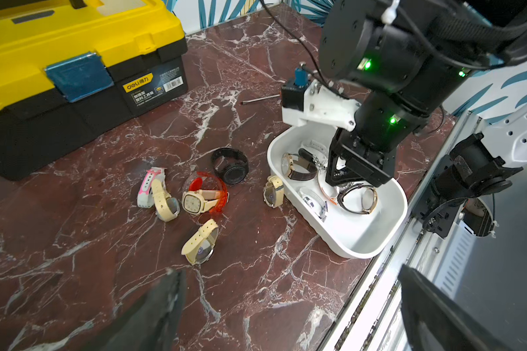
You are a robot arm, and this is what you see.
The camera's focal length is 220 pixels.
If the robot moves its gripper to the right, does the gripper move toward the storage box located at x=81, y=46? No.
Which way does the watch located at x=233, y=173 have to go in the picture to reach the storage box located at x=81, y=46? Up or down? Up.
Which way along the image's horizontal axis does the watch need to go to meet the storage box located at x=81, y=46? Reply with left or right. Left.
